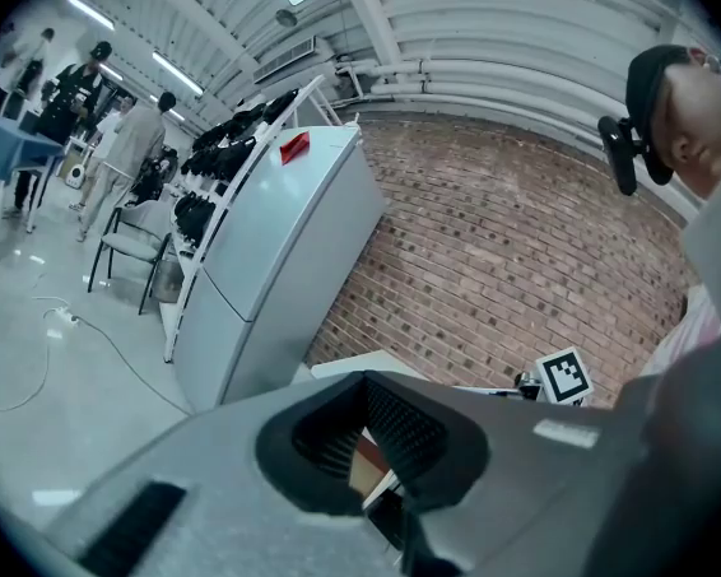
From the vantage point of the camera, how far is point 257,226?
69.4 centimetres

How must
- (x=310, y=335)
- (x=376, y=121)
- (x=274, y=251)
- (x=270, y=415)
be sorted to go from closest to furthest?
(x=270, y=415) → (x=274, y=251) → (x=310, y=335) → (x=376, y=121)

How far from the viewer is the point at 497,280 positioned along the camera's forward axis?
85.6 centimetres

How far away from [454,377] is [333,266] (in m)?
0.822

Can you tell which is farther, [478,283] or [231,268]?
[478,283]

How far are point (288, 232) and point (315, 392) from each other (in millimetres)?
636

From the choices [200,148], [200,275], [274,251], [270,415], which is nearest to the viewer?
[270,415]

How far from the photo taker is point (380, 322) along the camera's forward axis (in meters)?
1.065

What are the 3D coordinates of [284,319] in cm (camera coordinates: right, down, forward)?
(-33.8, 13.9, 82.0)

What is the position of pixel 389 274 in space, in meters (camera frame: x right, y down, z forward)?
(0.166, -0.081, 1.098)

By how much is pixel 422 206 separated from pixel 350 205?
51.4 cm

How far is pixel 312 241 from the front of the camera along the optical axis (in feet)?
2.421

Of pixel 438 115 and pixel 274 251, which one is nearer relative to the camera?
pixel 274 251

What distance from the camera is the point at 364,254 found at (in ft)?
3.890

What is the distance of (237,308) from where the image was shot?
65.2cm

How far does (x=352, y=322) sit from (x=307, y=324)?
0.268m

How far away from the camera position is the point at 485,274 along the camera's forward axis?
88.5cm

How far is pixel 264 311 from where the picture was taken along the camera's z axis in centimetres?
69.0

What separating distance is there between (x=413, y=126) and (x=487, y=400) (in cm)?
183.6

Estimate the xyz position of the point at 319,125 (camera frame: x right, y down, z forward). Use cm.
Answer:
(-29.3, -115.3, 107.9)

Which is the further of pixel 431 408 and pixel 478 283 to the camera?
pixel 478 283

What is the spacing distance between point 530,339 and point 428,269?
24.97 inches

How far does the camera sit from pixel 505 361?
774mm
